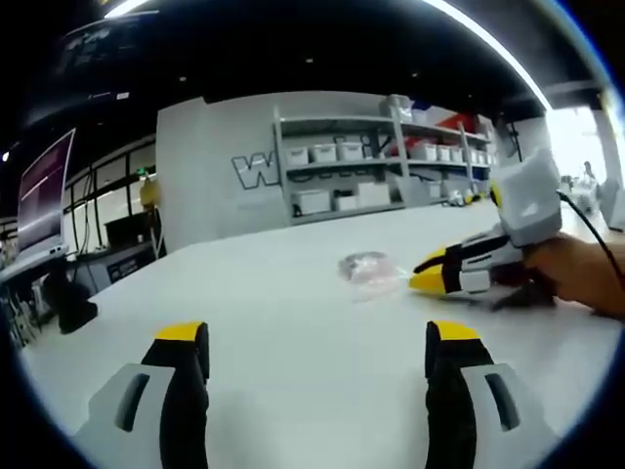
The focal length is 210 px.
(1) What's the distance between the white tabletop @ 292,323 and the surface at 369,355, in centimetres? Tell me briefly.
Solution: Measured point to point, the white tabletop @ 292,323 and the surface at 369,355 are 8.8 centimetres apart.
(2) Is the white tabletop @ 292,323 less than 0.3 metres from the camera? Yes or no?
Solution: Yes.
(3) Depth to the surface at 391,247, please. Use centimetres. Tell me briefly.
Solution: The camera sees the surface at 391,247 at a depth of 41.5 centimetres.
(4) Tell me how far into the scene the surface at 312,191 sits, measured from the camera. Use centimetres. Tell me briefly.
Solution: The surface at 312,191 sits 239.8 centimetres from the camera.
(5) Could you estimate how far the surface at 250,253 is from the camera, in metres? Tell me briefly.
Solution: From the viewpoint of this photo, the surface at 250,253 is 0.553 metres away.
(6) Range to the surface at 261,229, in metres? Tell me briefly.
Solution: Seen from the camera, the surface at 261,229 lies at a depth of 2.647 metres.
